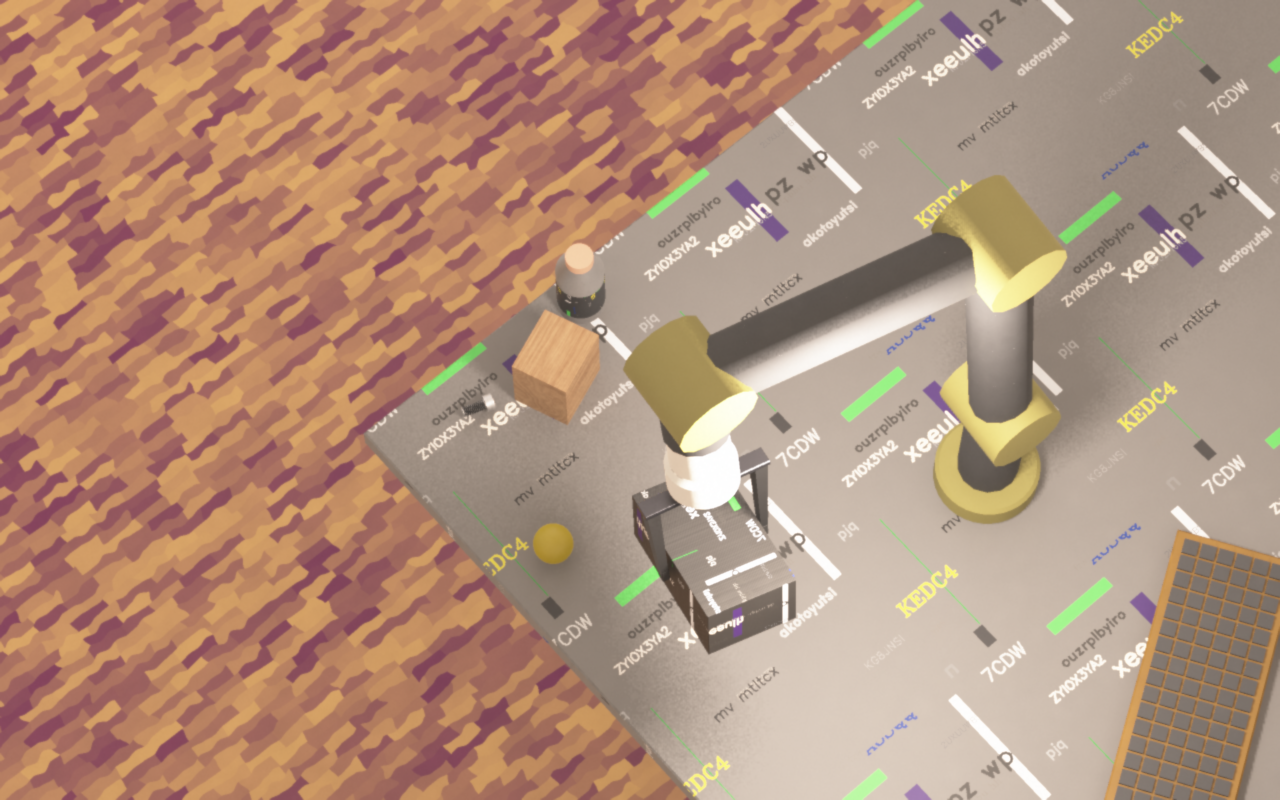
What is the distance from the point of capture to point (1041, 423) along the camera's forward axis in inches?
151.25

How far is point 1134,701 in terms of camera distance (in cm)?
393.7

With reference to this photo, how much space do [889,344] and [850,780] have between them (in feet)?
1.628

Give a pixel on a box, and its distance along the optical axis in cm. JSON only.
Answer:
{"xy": [721, 570], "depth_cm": 364.5}

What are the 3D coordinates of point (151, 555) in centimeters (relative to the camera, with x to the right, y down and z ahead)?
(-64.8, 20.6, 502.6)

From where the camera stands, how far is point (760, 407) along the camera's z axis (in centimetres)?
408.4

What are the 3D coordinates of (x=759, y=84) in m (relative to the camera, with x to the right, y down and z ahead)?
(0.167, -0.441, 5.299)

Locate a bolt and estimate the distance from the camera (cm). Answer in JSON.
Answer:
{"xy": [480, 405], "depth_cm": 407.2}

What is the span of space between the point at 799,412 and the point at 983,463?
24.0cm

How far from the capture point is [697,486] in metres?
3.549

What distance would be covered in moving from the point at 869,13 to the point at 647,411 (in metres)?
1.413

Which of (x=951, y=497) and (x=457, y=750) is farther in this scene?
(x=457, y=750)

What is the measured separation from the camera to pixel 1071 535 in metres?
4.025

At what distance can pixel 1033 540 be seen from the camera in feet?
13.198

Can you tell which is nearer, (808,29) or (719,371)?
(719,371)

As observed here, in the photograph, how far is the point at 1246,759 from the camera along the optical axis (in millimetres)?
3913

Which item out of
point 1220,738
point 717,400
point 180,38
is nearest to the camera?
point 717,400

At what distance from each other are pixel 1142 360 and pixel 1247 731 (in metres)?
0.434

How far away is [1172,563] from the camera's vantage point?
3.997 metres
